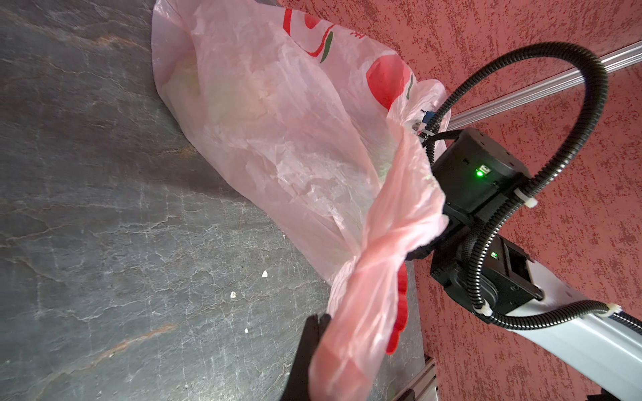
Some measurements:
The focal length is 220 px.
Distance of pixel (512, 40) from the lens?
That's 543mm.
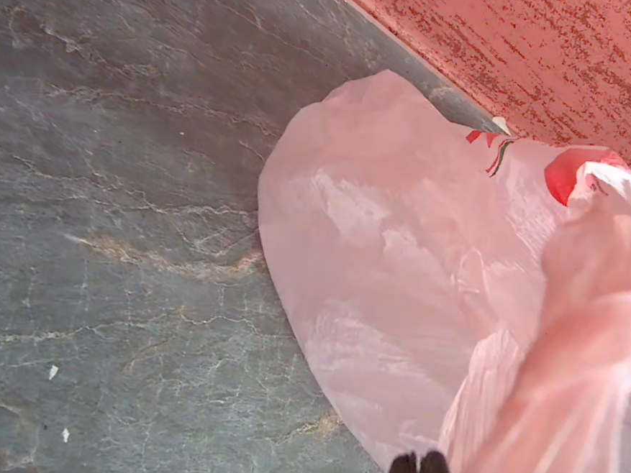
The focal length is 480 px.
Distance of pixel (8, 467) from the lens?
That's 262mm.
